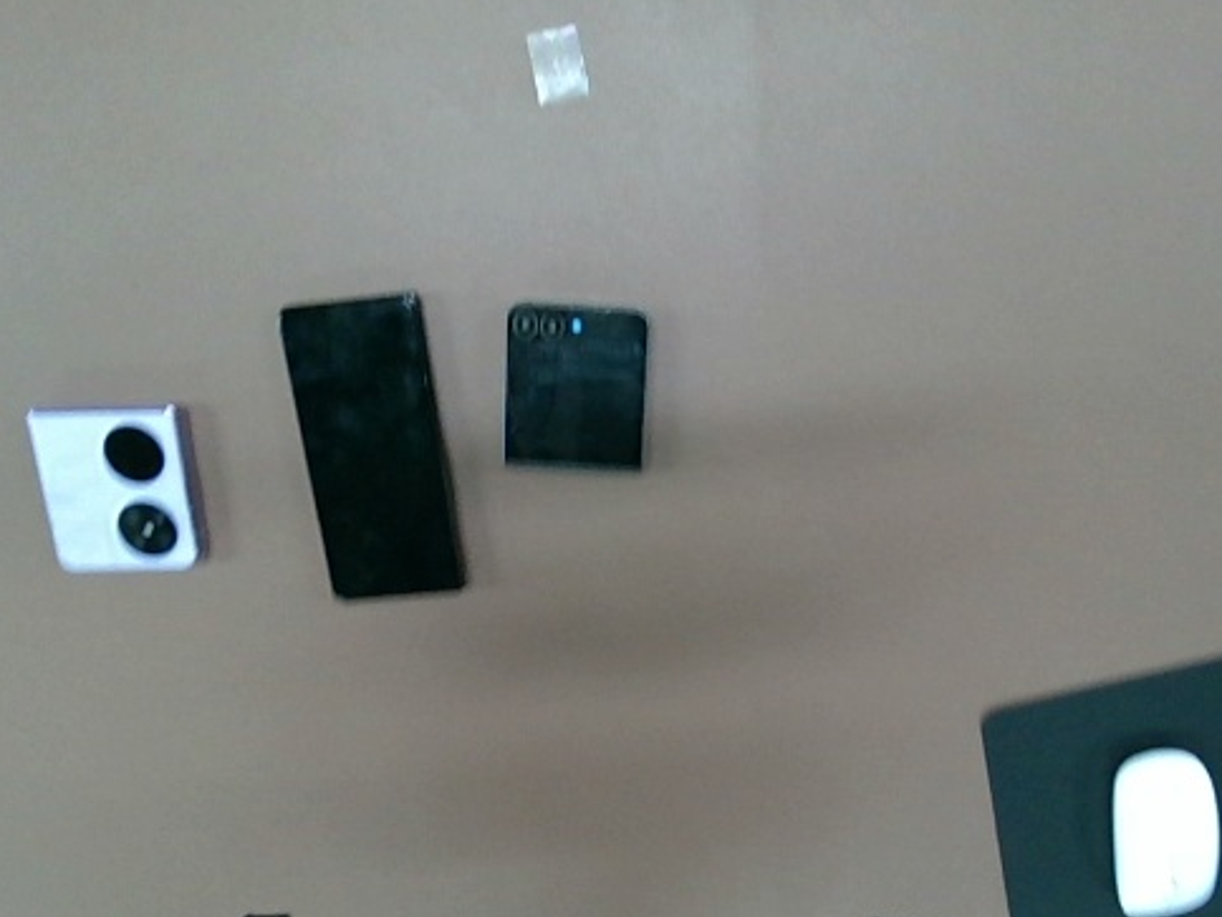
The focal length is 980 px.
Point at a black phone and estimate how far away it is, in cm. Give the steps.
Pixel: (354, 352)
Edge pixels: (347, 302), (398, 593)
Apparent size = √((398 - 347)² + (593 - 302)²) = 295 px
Actual size ≈ 15.3 cm
Distance = focal length · actual size / apparent size = 980 · 15.3 / 295 = 50.8 cm
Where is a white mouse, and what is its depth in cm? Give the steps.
Pixel: (1162, 807)
Edge pixels: (1114, 833), (1218, 833)
Apparent size = 1218 - 1114 = 104 px
Actual size ≈ 6.0 cm
Distance = focal length · actual size / apparent size = 980 · 6.0 / 104 = 56.5 cm
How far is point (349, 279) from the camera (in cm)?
48.9
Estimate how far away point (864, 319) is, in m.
0.496
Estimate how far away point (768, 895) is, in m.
0.606
